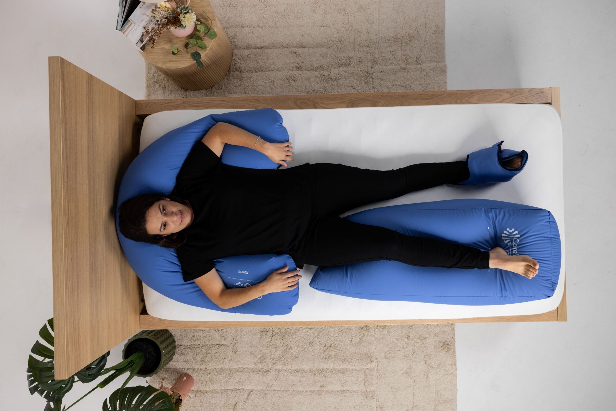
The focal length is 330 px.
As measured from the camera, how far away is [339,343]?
2051 mm

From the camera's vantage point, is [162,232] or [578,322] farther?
[578,322]

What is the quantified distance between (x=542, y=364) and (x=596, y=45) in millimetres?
1980

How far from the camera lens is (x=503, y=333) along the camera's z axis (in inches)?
80.2

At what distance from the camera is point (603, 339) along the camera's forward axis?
201cm

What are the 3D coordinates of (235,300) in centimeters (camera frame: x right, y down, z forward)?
(-32, 42, 149)

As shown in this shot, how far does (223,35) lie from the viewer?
6.24 feet

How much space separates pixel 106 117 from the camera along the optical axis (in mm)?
1520

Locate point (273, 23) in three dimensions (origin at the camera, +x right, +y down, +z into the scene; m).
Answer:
(-0.22, -1.17, 2.14)

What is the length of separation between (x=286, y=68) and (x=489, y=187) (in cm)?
138

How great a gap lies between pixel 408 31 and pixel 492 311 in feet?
5.52

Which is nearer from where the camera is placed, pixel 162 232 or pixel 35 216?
pixel 162 232

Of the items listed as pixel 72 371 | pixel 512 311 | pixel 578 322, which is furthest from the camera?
pixel 578 322

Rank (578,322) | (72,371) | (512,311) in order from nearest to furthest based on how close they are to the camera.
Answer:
(72,371)
(512,311)
(578,322)

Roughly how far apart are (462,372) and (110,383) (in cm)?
217

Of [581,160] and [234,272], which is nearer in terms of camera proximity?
[234,272]

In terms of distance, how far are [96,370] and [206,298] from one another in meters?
0.60

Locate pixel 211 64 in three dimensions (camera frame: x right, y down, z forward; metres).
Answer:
(-0.55, -0.81, 1.91)

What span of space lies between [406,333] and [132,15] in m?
2.30

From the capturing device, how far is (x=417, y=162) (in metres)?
1.65

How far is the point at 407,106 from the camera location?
1633 millimetres

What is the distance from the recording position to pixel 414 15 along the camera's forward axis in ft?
6.86

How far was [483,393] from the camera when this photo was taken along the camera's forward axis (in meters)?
2.03
